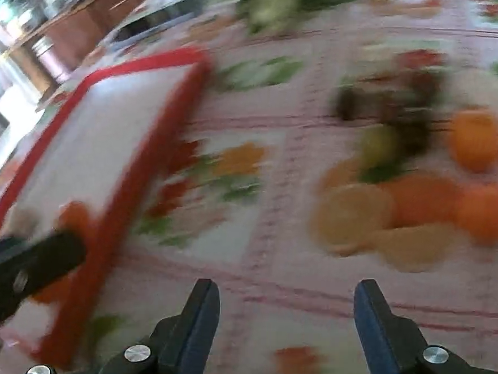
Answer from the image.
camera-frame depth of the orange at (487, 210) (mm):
143
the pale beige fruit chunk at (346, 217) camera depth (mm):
190
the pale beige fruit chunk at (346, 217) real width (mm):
47
